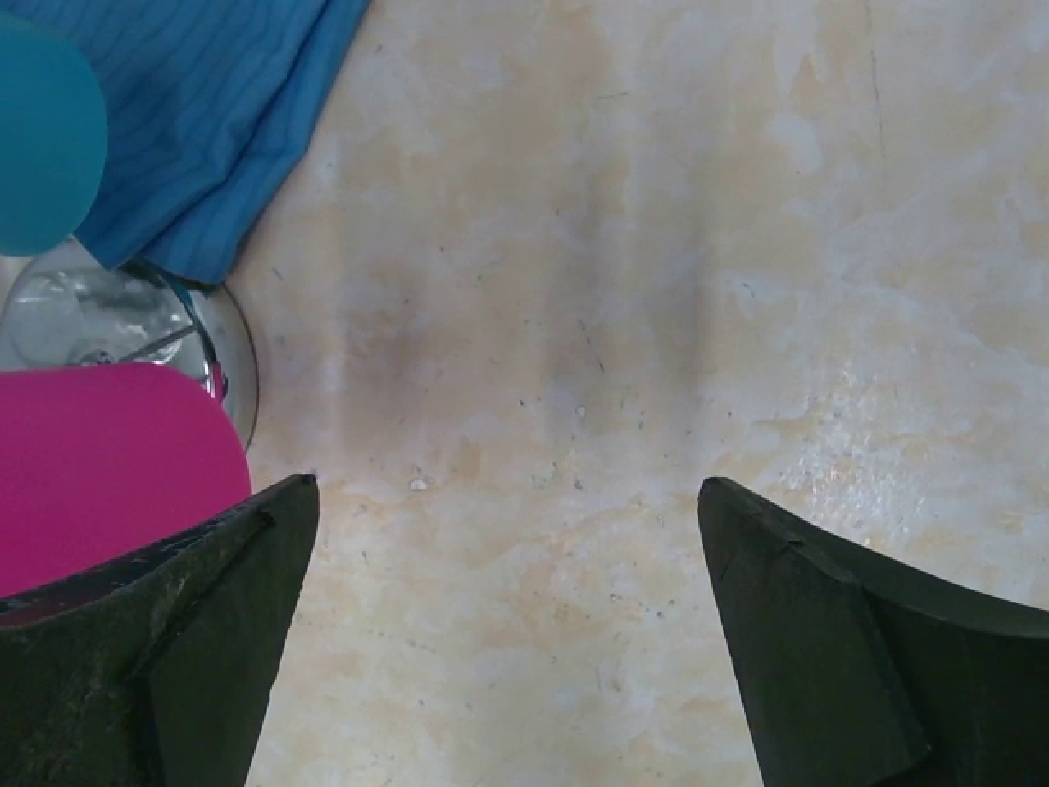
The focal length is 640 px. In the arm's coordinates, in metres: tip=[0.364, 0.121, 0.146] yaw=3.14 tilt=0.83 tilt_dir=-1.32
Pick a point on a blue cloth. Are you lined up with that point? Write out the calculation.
Blue cloth: at (217, 86)
Spot straight below the gripper: (591, 424)
Gap right in the picture ≈ -0.164 m
Gap up in the picture ≈ 0.148 m
Picture right, in the arm's axes = (cos(yaw), sin(yaw)) = (cos(3.14), sin(3.14)) = (-1.000, 0.002)
Picture up, in the arm's axes = (-sin(yaw), cos(yaw)) = (-0.002, -1.000)
Move = gap right × picture right + gap up × picture up = -0.164 × (-1.000, 0.002) + 0.148 × (-0.002, -1.000) = (0.164, -0.148) m
Goal = tip + move = (0.364, 0.121) + (0.164, -0.148) = (0.528, -0.027) m
Length of the move = √(0.164² + (-0.148)²) = 0.221 m
Lined up (within 0.02 m)? 0.221 ≥ 0.02, so no
